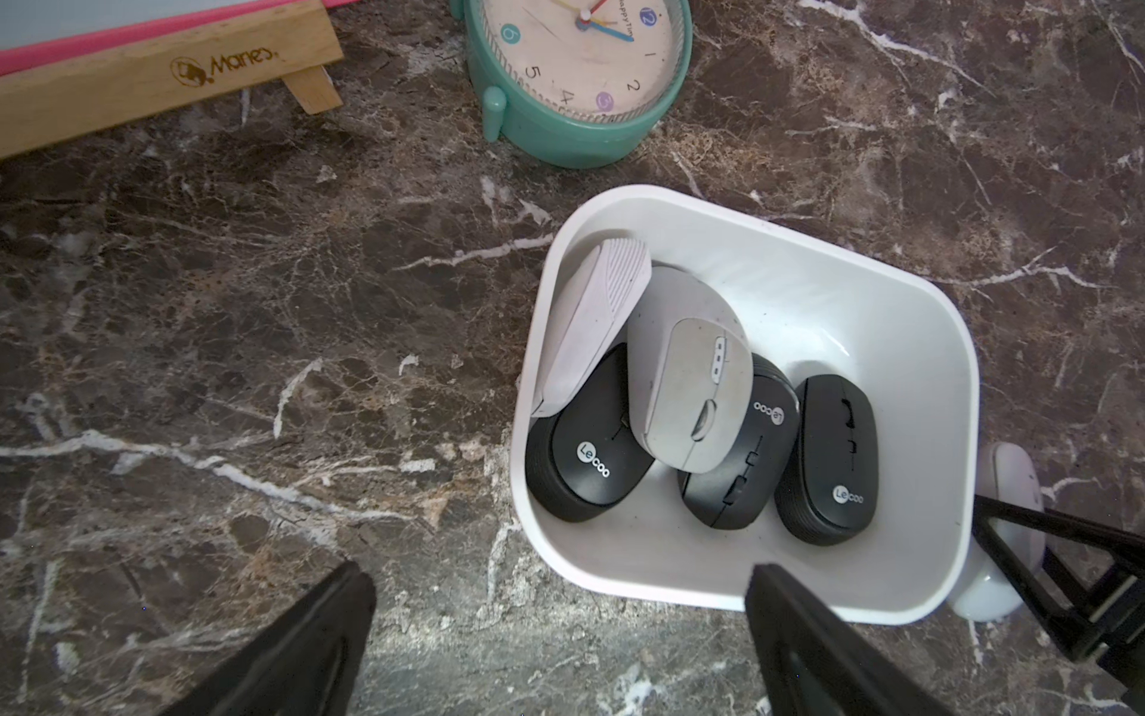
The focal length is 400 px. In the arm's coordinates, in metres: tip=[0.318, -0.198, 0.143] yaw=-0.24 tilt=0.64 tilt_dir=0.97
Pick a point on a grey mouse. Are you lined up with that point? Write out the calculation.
Grey mouse: pixel (687, 372)
Spot straight below the gripper: (519, 518)
Error right in the picture: about 0.079 m
Error up in the picture: about 0.054 m
Picture right, in the arm's axes = (cos(yaw), sin(yaw)) = (cos(-0.24), sin(-0.24)) = (0.971, -0.238)
Picture up, in the arm's axes = (-sin(yaw), cos(yaw)) = (0.238, 0.971)
Move = error right * picture right + error up * picture up = 0.079 * (0.971, -0.238) + 0.054 * (0.238, 0.971) = (0.090, 0.034) m
New position = tip + move = (0.318, -0.198) + (0.090, 0.034) = (0.408, -0.164) m
Distance to move = sqrt(0.090^2 + 0.034^2) = 0.096 m
Lined up (within 0.02 m)? 0.096 >= 0.02, so no
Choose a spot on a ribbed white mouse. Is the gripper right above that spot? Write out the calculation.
Ribbed white mouse: pixel (590, 322)
Spot straight below the gripper: (519, 518)
Error right in the picture: about 0.030 m
Error up in the picture: about 0.073 m
Picture right, in the arm's axes = (cos(yaw), sin(yaw)) = (cos(-0.24), sin(-0.24)) = (0.971, -0.238)
Picture up, in the arm's axes = (-sin(yaw), cos(yaw)) = (0.238, 0.971)
Move = error right * picture right + error up * picture up = 0.030 * (0.971, -0.238) + 0.073 * (0.238, 0.971) = (0.047, 0.064) m
New position = tip + move = (0.318, -0.198) + (0.047, 0.064) = (0.365, -0.134) m
Distance to move = sqrt(0.047^2 + 0.064^2) = 0.079 m
Lined up (within 0.02 m)? 0.079 >= 0.02, so no
